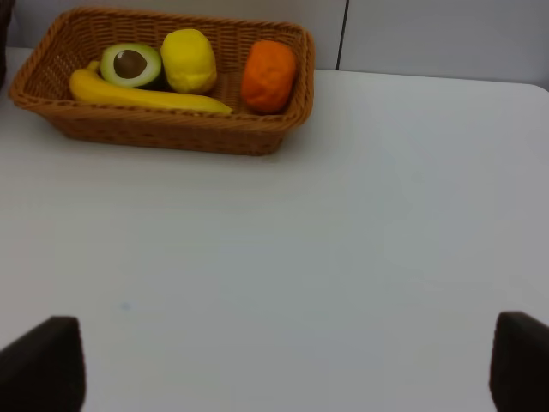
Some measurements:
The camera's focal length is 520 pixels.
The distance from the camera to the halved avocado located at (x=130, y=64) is 55.8 centimetres.
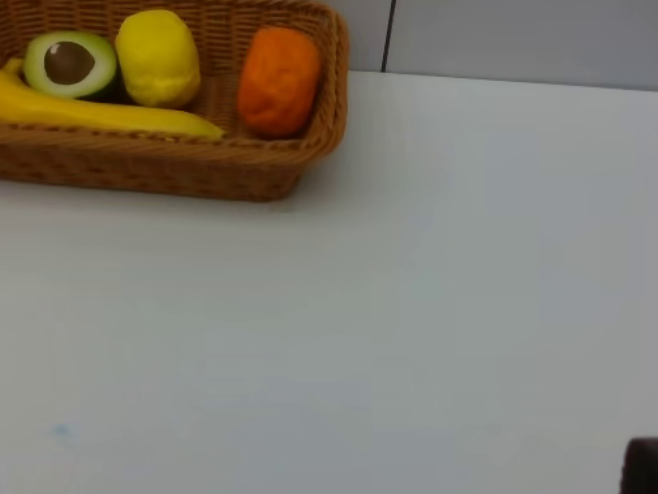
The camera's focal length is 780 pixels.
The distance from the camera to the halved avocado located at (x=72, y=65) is 55.9 centimetres.
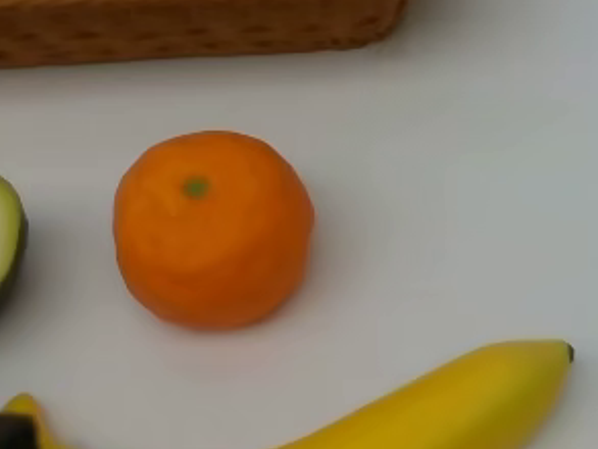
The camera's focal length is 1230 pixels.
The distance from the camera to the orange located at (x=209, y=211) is 43.0 centimetres.
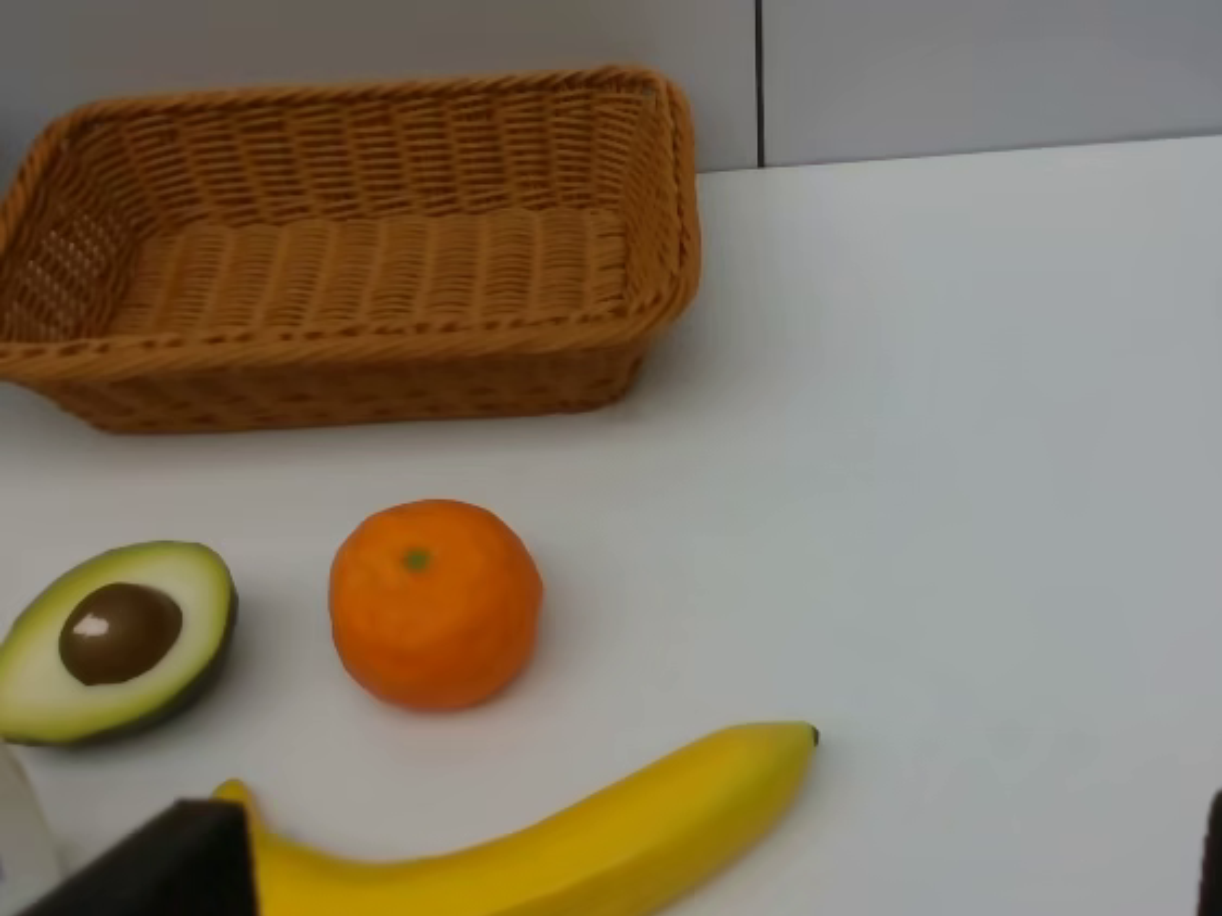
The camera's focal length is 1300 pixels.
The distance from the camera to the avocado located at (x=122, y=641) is 42.9 centimetres.
